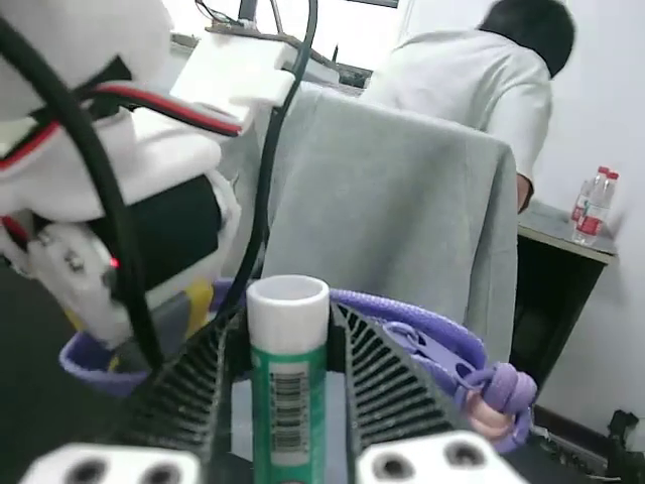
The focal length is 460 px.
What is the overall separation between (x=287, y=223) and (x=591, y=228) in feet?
4.414

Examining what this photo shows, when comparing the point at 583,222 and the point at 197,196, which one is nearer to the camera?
the point at 197,196

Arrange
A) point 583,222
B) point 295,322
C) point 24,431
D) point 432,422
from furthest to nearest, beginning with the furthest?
point 583,222 > point 24,431 > point 295,322 > point 432,422

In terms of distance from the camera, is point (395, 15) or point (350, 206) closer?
point (350, 206)

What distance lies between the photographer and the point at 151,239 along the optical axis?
115 millimetres

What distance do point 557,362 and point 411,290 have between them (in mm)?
1395

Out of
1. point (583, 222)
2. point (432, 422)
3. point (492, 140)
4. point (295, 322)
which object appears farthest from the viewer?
point (583, 222)

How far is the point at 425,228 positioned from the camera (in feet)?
1.786

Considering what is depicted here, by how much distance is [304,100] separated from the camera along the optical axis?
1.829 feet

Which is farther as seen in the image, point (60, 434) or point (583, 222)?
point (583, 222)

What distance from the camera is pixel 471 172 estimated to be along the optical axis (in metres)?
0.529

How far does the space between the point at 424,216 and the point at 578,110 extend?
152.6cm

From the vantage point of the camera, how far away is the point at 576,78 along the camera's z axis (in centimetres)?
172.0

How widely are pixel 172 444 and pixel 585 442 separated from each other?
197.4 cm

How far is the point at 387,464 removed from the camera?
74 millimetres

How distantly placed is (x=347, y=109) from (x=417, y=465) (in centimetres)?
50.7

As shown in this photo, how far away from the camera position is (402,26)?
1786 mm

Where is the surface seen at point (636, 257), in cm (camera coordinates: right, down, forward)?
(104.7, 7.0, 150.3)

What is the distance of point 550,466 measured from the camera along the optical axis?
34.8 cm

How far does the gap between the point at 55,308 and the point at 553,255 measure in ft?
4.952

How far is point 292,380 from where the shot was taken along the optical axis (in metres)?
0.117

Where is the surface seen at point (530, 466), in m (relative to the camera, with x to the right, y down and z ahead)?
(0.160, 0.172, 0.344)

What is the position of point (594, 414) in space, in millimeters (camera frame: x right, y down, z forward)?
(992, 639, 1640)
